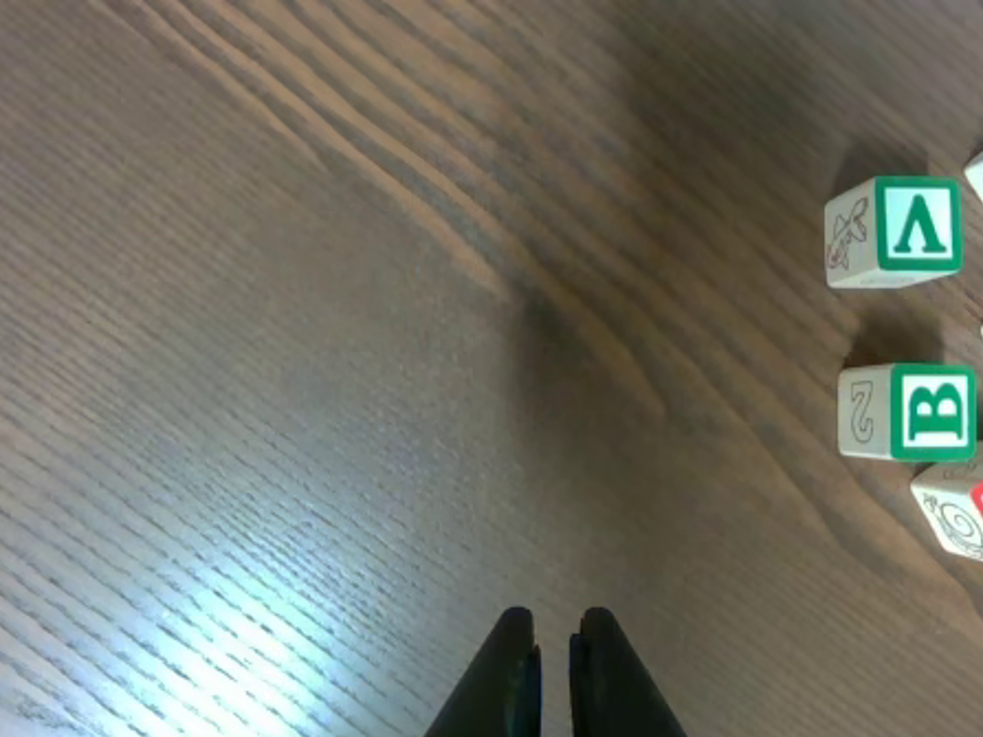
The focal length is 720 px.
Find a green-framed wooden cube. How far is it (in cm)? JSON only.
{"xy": [907, 403], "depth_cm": 22.3}
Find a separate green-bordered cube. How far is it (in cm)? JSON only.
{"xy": [898, 216], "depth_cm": 22.4}
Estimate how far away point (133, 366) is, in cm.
21.8
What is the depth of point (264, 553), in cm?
22.3
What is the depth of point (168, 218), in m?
0.220
